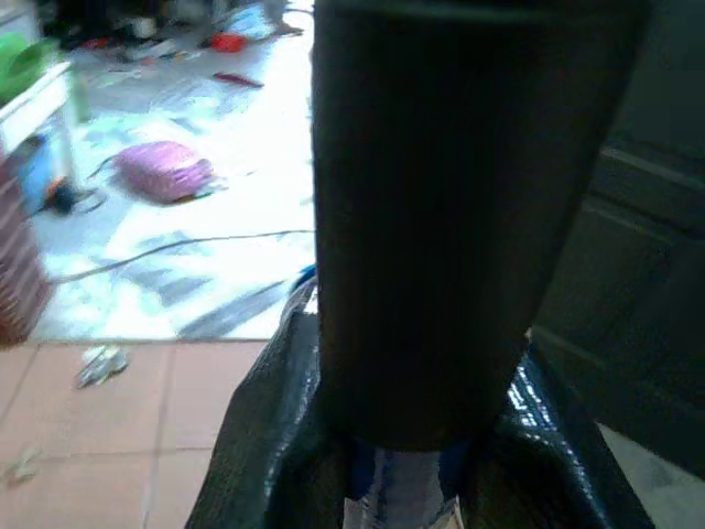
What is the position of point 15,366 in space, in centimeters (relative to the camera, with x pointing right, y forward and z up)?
(-68.6, 90.6, -21.5)

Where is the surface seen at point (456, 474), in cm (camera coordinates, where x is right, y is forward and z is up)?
(1.6, 6.7, -3.2)

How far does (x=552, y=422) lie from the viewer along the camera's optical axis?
2.29 inches

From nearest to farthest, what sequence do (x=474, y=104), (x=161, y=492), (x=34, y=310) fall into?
(x=474, y=104) < (x=161, y=492) < (x=34, y=310)

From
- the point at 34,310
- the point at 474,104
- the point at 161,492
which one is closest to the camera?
the point at 474,104

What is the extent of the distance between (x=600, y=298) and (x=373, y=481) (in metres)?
0.973

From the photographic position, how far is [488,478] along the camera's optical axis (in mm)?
60

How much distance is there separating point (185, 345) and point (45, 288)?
1.197 feet

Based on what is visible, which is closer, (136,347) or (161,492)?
(161,492)

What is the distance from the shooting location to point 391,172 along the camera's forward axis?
2.19 inches

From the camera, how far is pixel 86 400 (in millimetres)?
878

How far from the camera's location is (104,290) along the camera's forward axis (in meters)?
1.102

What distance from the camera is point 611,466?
5.6cm

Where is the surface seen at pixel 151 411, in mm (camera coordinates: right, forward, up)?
(-400, 882, -300)

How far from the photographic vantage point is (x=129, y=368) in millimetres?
942

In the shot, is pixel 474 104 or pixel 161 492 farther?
pixel 161 492

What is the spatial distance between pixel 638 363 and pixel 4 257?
50.67 inches

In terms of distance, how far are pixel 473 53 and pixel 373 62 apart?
11mm

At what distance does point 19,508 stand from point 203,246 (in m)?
0.723

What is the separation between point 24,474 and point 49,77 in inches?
36.21

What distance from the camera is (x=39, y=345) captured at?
3.119ft

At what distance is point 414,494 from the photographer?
6.8cm

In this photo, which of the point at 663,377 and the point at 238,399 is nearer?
the point at 238,399
